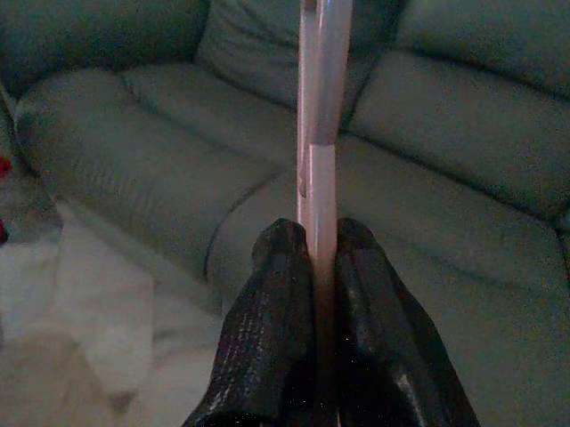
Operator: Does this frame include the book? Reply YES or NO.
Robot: NO
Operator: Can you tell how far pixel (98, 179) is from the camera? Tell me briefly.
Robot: The camera is 66.1 centimetres from pixel (98, 179).
